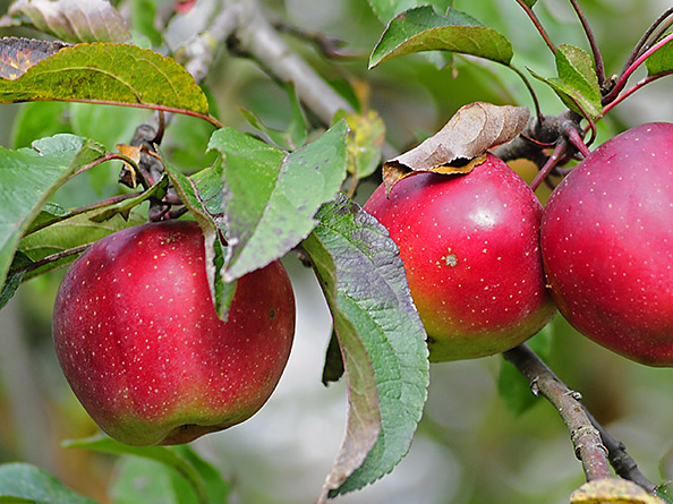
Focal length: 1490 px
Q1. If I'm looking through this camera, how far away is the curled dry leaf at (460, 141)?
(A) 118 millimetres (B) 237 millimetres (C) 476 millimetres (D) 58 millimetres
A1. C

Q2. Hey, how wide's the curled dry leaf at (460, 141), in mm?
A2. 17 millimetres

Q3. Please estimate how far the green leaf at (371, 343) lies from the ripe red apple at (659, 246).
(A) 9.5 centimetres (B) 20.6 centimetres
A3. A

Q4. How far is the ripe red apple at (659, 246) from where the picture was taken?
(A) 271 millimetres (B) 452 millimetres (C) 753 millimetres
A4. B

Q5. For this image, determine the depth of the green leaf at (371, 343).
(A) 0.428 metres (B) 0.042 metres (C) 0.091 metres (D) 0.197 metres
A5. A

